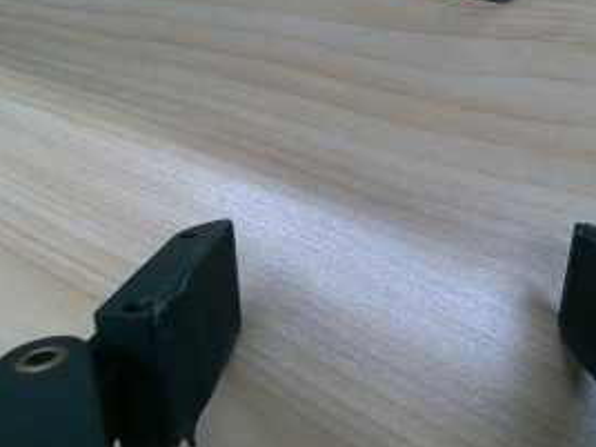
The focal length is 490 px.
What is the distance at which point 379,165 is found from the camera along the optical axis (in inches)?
4.84

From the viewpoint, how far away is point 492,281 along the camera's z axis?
10.4 centimetres

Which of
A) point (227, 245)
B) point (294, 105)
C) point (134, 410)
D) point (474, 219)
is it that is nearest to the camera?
point (134, 410)

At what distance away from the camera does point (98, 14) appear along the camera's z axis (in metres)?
0.16

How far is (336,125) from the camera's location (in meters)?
0.13

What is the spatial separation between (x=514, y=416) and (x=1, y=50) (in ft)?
0.57

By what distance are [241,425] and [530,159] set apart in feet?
0.31

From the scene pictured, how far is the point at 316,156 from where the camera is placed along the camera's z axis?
126mm

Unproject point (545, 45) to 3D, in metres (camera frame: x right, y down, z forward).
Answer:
(0.075, -0.054, 0.139)

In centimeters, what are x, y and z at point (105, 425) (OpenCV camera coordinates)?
(-2.1, 2.2, 5.6)

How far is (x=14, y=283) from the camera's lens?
0.386 feet

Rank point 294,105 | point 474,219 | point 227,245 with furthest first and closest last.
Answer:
point 294,105 > point 474,219 > point 227,245

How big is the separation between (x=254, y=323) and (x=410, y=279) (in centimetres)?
3.6

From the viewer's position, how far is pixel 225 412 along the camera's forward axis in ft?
0.32

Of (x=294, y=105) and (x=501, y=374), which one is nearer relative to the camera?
(x=501, y=374)

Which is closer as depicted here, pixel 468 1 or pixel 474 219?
pixel 474 219

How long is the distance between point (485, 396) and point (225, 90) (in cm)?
10.5

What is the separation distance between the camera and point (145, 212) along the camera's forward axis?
0.12 metres

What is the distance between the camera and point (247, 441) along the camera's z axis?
0.09 metres

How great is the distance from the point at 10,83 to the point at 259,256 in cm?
9.4

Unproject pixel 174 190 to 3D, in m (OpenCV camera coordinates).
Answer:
(-0.030, -0.008, 0.126)

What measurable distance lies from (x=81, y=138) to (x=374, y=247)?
84 millimetres

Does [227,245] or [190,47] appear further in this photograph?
[190,47]
